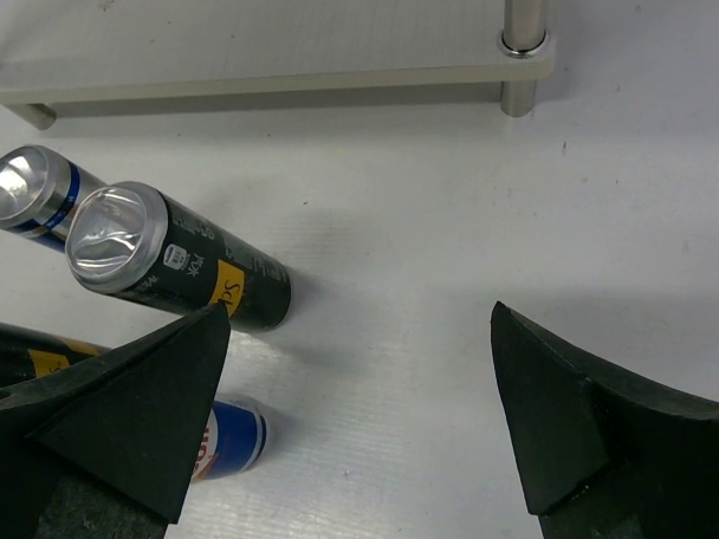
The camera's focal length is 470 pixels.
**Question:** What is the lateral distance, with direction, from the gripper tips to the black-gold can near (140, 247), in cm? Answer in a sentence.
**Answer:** Taken left-right from the claw, the black-gold can near (140, 247) is located 9.9 cm to the left.

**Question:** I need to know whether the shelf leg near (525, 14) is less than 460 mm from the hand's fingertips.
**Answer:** Yes.

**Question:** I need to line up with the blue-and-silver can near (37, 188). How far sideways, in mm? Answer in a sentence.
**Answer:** In the left-right direction, the blue-and-silver can near (37, 188) is displaced from the claw by 178 mm to the left.

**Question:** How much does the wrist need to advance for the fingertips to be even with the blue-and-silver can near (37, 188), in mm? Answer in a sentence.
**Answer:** The forward distance from the fingertips along the tool axis to the blue-and-silver can near (37, 188) is 107 mm.

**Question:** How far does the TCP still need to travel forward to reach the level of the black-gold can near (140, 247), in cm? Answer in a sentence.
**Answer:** The fingertips would draw even with the black-gold can near (140, 247) after a forward move of 5.4 cm.

